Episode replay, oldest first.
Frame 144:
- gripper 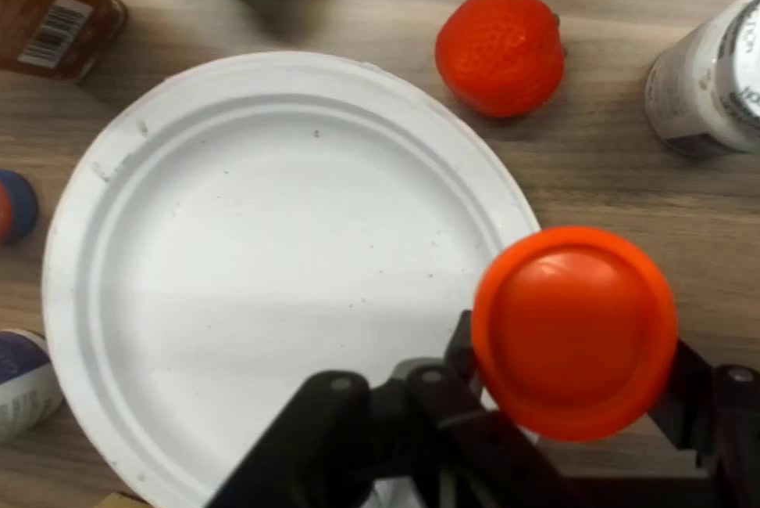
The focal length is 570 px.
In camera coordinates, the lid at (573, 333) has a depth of 15 cm.
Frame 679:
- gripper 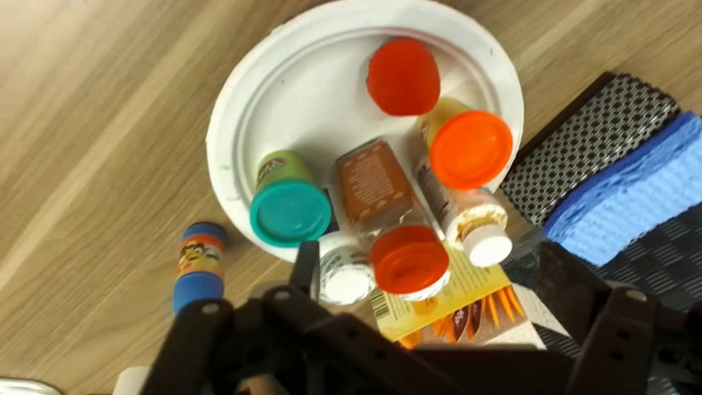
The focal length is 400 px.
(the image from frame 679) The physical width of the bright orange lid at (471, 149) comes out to 5 cm.
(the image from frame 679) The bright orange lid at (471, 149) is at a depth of 24 cm.
